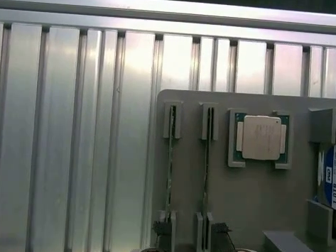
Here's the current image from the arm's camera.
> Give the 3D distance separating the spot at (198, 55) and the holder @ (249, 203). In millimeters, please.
164
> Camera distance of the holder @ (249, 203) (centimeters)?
28
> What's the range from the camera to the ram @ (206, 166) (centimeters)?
28
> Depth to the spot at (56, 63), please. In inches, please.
12
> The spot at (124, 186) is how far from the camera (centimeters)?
29
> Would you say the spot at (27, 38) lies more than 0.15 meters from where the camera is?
Yes.
